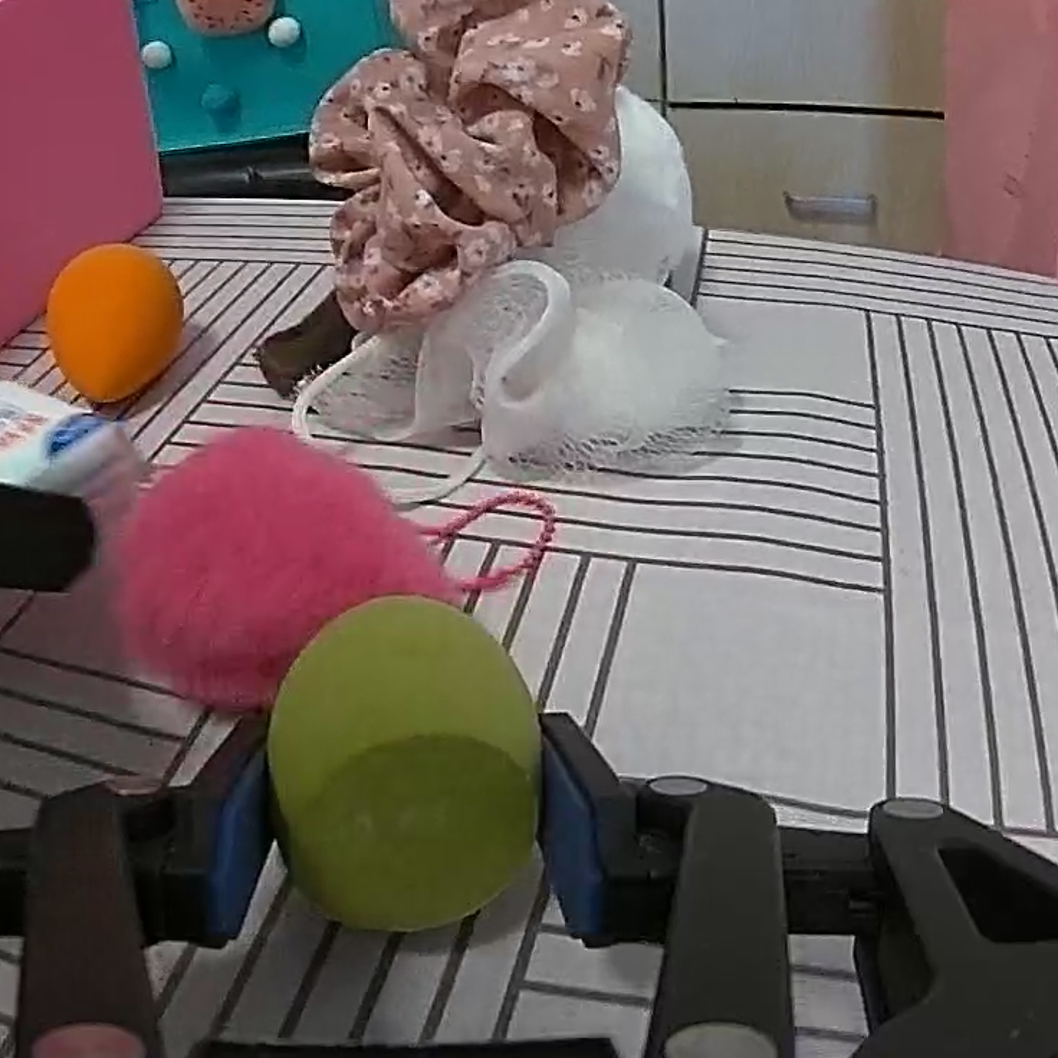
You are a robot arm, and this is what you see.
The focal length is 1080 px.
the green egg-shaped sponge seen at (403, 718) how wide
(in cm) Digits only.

3.2

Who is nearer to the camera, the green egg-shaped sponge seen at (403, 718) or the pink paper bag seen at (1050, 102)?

green egg-shaped sponge

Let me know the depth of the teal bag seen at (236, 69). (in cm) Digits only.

87.2

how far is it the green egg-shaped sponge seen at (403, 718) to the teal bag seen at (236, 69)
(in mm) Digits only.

863

